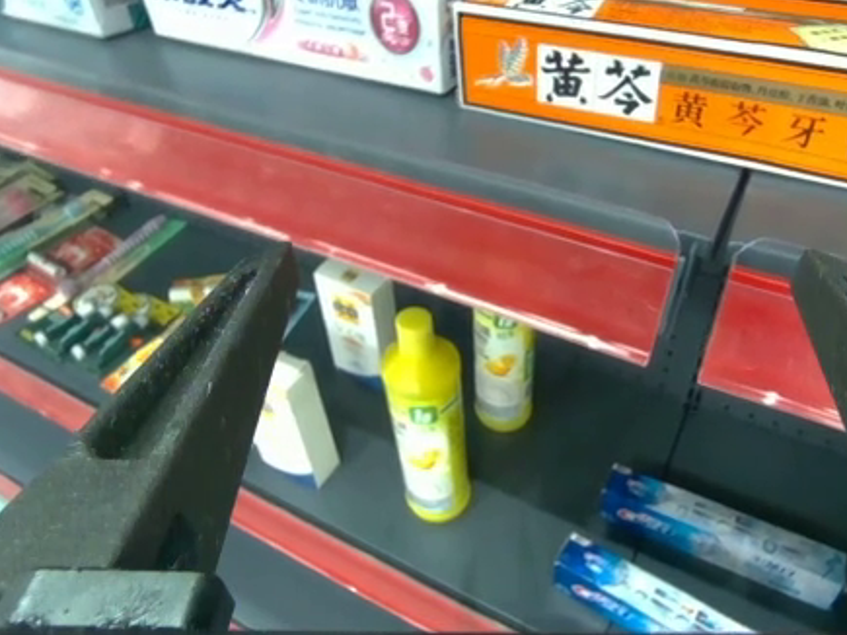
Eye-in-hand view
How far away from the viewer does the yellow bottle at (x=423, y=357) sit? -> Maybe 0.462 meters.
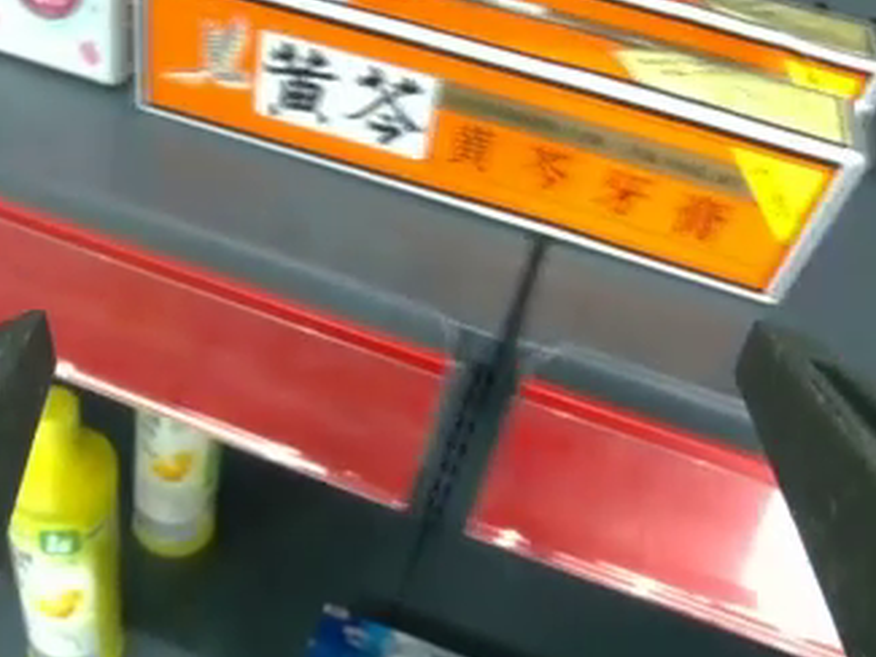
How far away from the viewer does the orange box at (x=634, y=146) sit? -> Maybe 0.226 meters.
